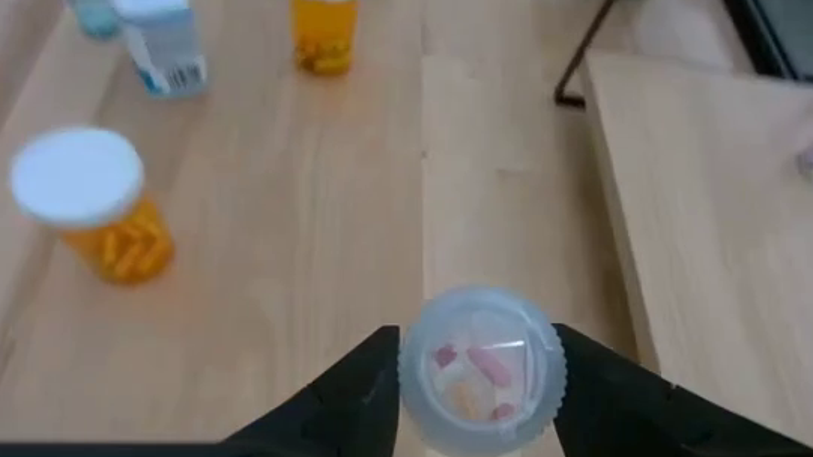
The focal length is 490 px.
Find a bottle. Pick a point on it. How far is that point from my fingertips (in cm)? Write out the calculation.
Where the fingertips would meet: at (470, 341), depth ~ 10.9 cm
Bottle: at (152, 8), depth ~ 24.4 cm
Forward = object depth - fingertip depth = 24.4 - 10.9 = 13.5 cm
Right of the fingertips ~ -14.8 cm
Down from the fingertips ~ -14.6 cm
Distance = sqrt(forward**2 + right**2 + down**2) = sqrt(13.5**2 + (-14.8)**2 + (-14.6)**2) = 24.8 cm
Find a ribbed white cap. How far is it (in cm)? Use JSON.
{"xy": [78, 166], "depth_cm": 19.0}
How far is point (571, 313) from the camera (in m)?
0.278
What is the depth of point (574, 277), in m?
0.290
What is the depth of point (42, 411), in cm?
20.6
